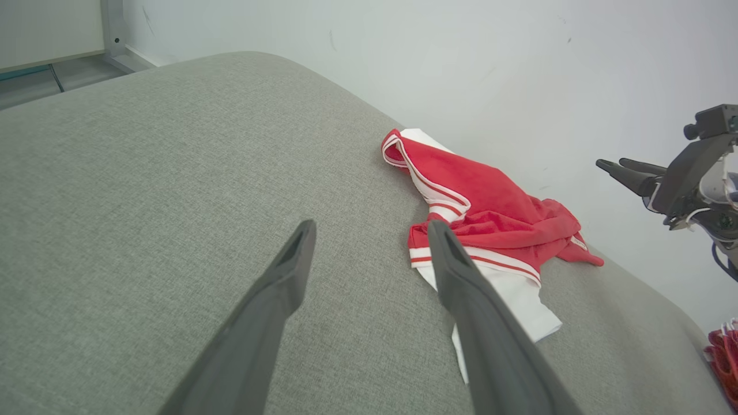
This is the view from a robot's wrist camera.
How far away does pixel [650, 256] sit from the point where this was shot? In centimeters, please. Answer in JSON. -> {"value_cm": 63.1}
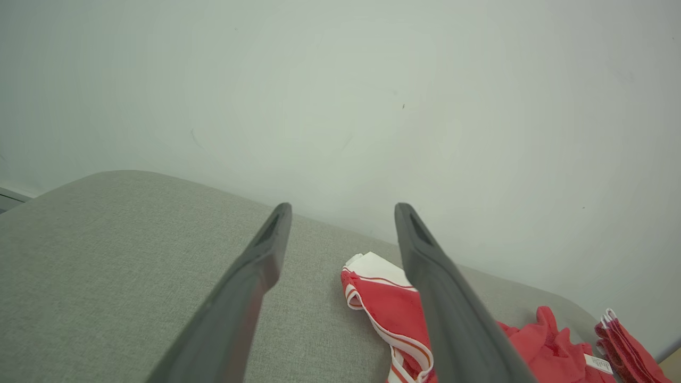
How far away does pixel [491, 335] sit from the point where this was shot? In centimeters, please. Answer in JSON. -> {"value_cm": 5.3}
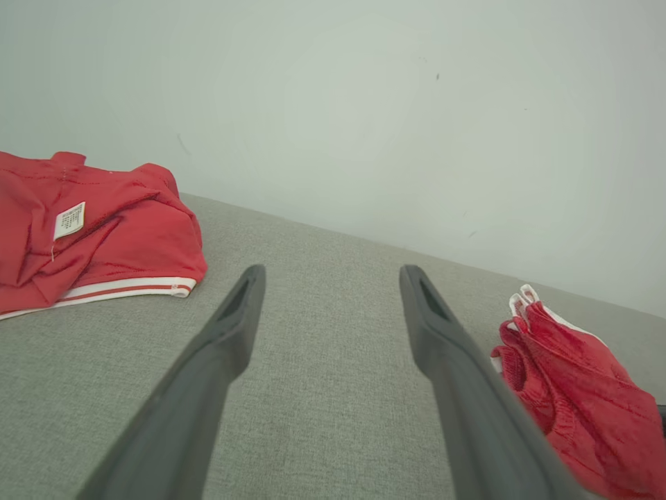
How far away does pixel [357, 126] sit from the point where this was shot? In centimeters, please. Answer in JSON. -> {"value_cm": 55.5}
